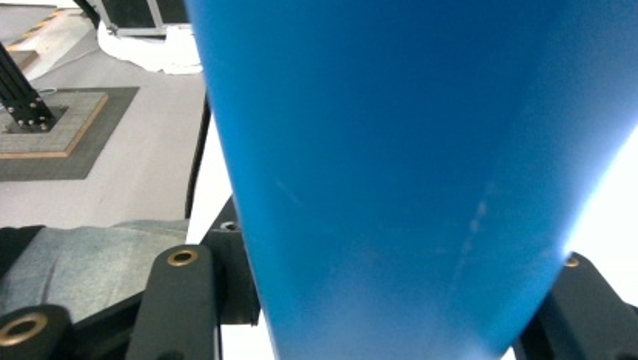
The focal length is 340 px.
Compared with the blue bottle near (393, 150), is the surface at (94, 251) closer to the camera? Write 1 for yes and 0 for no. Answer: 0
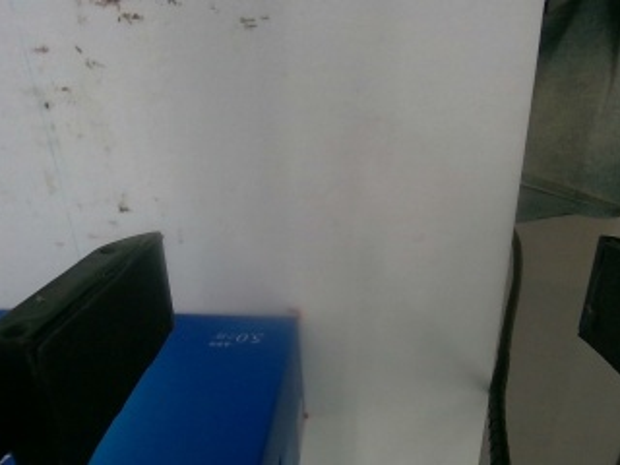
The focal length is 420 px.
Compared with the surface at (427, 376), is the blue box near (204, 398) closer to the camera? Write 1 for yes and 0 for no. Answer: 1
